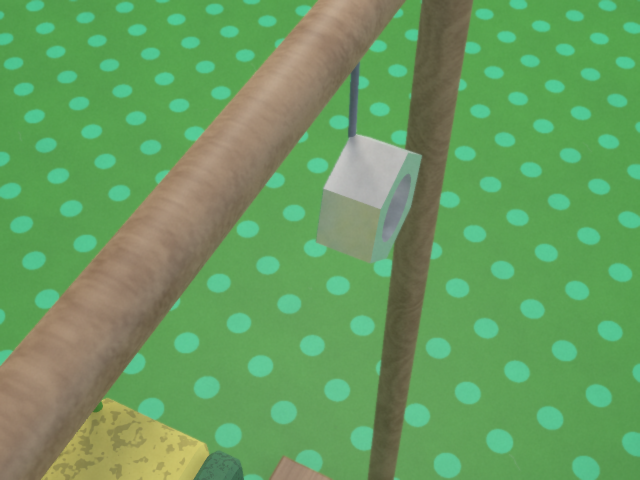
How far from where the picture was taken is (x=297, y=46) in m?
0.191

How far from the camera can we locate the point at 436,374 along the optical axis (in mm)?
698

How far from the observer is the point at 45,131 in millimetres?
871

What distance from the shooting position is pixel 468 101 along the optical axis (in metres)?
0.904

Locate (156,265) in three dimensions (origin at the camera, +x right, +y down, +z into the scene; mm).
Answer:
(-28, 4, 154)

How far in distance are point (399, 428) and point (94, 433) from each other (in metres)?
0.351

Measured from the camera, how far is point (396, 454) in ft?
1.708

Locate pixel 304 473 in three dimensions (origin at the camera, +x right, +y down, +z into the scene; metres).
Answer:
(-0.011, 0.166, 0.632)

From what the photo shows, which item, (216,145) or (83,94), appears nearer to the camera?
(216,145)

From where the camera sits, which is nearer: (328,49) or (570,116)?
(328,49)

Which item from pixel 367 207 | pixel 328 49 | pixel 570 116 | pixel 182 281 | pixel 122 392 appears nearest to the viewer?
pixel 182 281

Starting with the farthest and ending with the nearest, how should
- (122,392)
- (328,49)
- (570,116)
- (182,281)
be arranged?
(570,116) > (122,392) > (328,49) > (182,281)

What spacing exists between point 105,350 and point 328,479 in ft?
1.668

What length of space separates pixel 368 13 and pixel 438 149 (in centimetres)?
12.9

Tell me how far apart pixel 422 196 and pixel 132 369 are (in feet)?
1.372

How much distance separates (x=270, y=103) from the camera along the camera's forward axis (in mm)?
179

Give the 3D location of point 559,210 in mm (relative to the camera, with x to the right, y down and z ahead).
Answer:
(218, -27, 810)

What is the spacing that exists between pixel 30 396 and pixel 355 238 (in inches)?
4.80

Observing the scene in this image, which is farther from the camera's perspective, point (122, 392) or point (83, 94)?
point (83, 94)

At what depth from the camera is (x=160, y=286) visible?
154 mm

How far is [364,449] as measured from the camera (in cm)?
65.7

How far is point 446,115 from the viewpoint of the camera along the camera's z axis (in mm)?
314
